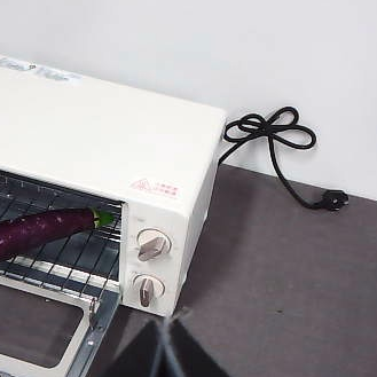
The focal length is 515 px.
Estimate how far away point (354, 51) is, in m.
0.731
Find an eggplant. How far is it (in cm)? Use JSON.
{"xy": [32, 236], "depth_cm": 59.3}
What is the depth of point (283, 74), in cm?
77.9
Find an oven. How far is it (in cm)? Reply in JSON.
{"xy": [54, 120], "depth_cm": 59.7}
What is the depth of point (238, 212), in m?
0.823
